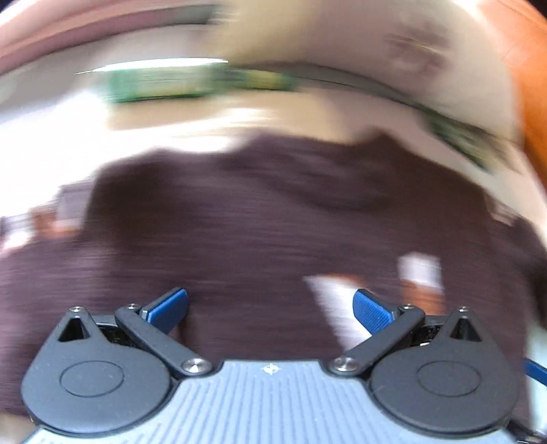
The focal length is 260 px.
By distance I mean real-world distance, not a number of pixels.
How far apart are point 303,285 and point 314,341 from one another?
0.035 m

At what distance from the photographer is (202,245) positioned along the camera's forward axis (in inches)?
5.90

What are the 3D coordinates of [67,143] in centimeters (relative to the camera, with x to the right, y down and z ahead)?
(-20.3, -8.7, 18.3)

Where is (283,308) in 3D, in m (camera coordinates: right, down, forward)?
(0.007, 0.045, 0.140)

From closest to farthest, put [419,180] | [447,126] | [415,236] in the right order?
[415,236]
[419,180]
[447,126]

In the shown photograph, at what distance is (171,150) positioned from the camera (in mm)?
180

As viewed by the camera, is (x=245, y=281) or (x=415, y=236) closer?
(x=245, y=281)

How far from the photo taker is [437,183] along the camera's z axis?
210 millimetres

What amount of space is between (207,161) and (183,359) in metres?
0.150

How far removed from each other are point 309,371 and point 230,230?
0.114 meters

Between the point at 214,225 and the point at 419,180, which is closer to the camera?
the point at 214,225

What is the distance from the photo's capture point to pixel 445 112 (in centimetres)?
33.0

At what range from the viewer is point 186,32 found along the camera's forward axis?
33.7cm

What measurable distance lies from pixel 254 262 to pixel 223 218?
35mm

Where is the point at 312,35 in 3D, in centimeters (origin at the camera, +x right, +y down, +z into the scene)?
(5.3, -24.5, 24.8)

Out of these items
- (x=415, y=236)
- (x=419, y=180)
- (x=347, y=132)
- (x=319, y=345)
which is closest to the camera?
(x=319, y=345)

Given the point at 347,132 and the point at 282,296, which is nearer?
the point at 282,296

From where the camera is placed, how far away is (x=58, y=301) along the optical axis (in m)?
0.110

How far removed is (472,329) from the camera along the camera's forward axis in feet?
0.213

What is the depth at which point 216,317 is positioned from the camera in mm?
131

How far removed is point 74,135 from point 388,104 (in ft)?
1.285

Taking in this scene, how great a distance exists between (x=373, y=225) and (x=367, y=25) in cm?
26.9

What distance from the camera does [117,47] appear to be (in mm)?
295
